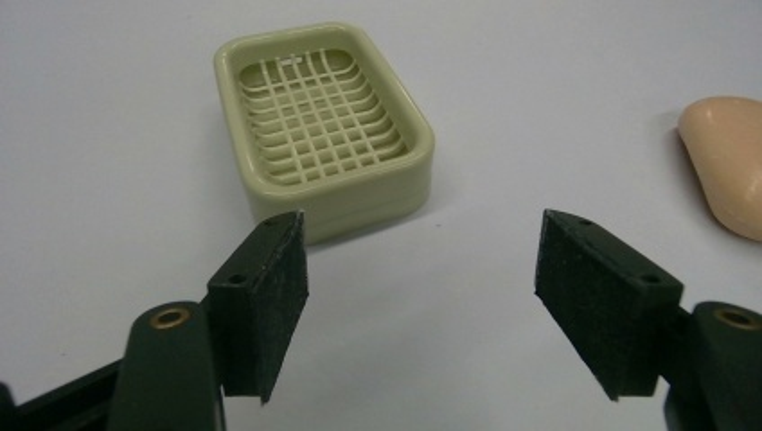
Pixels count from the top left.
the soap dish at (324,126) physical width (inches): 3.3
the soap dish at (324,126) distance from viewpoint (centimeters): 19.7
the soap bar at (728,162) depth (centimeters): 18.3
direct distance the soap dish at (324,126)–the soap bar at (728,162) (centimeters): 19.4
